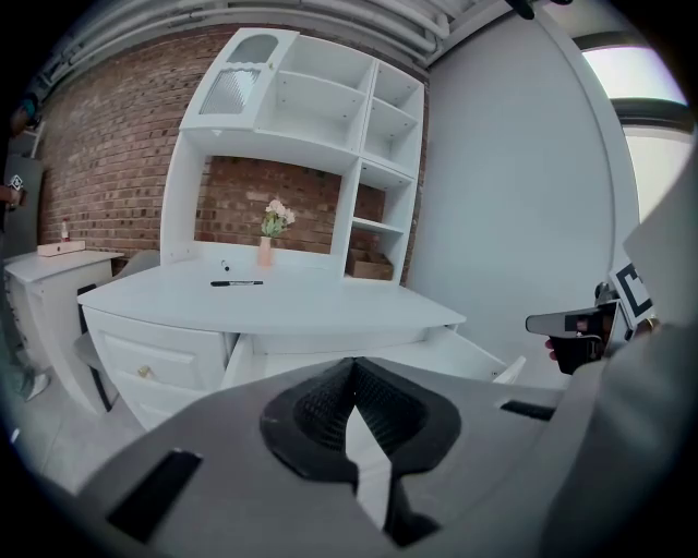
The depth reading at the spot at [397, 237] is 75.6 centimeters.
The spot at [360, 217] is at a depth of 93.7 centimeters.
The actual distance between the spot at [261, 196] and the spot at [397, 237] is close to 71.5 centimeters.
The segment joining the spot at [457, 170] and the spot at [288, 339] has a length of 118.5 centimeters.
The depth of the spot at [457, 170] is 77.8 centimeters.
